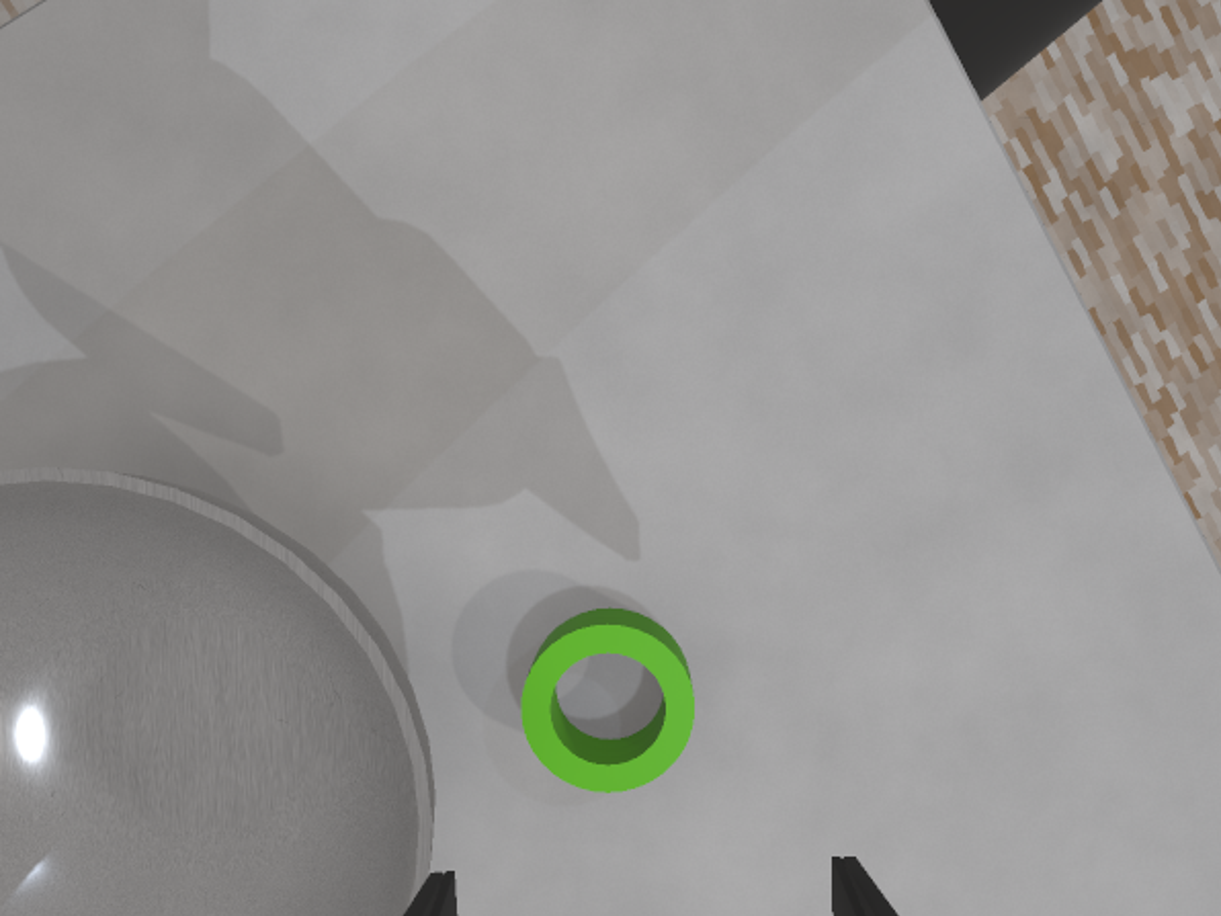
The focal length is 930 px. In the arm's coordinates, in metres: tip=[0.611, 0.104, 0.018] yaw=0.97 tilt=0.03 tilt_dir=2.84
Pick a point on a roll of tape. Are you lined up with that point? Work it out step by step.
Roll of tape: at (597, 753)
Where the gripper would land: (642, 682)
Gap right in the picture ~ -0.013 m
Gap up in the picture ~ -0.016 m
Picture right, in the arm's axes = (cos(yaw), sin(yaw)) = (cos(0.97), sin(0.97)) = (0.565, 0.825)
Picture up, in the arm's axes = (-sin(yaw), cos(yaw)) = (-0.825, 0.565)
Move = gap right * picture right + gap up * picture up = -0.013 * (0.565, 0.825) + (-0.016) * (-0.825, 0.565) = (0.006, -0.020) m
Goal = tip + move = (0.611, 0.104) + (0.006, -0.020) = (0.617, 0.084) m
Distance to move = sqrt(0.006**2 + (-0.020)**2) = 0.021 m
Lined up (within 0.02 m)? 0.021 >= 0.02, so no
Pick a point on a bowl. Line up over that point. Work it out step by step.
Bowl: at (193, 744)
Where the gripper would land: (642, 682)
Gap right in the picture ~ -0.132 m
Gap up in the picture ~ -0.013 m
Picture right, in the arm's axes = (cos(yaw), sin(yaw)) = (cos(0.97), sin(0.97)) = (0.565, 0.825)
Picture up, in the arm's axes = (-sin(yaw), cos(yaw)) = (-0.825, 0.565)
Move = gap right * picture right + gap up * picture up = -0.132 * (0.565, 0.825) + (-0.013) * (-0.825, 0.565) = (-0.064, -0.116) m
Goal = tip + move = (0.611, 0.104) + (-0.064, -0.116) = (0.547, -0.012) m
Distance to move = sqrt((-0.064)**2 + (-0.116)**2) = 0.132 m
Lined up to begin with (within 0.02 m)? 0.132 >= 0.02, so no
